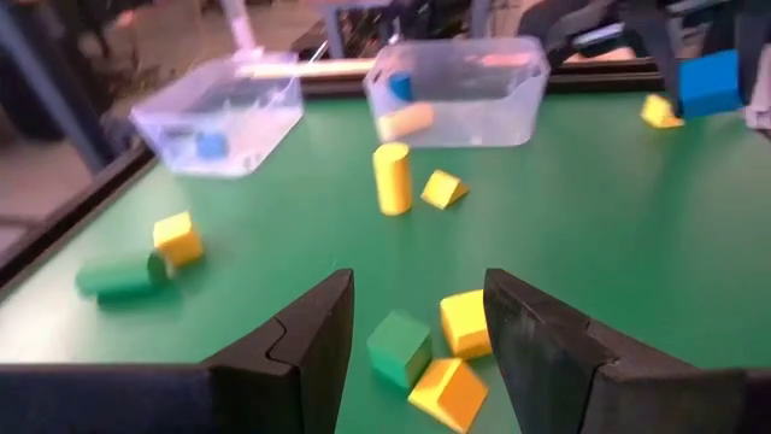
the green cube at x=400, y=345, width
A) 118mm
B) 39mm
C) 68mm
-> B
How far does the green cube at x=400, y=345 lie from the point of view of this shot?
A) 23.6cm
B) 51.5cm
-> A
